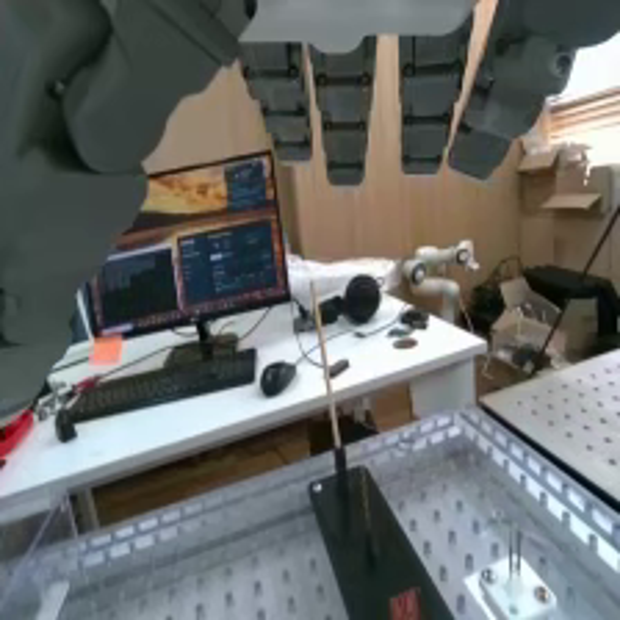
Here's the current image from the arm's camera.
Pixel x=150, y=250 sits 1012 millimetres from the camera.
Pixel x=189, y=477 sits 1992 millimetres from the camera.
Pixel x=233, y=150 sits 2563 millimetres from the camera.
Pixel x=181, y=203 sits 1015 millimetres from the camera.
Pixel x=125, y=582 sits 345 millimetres from the camera.
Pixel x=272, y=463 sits 1976 millimetres from the camera.
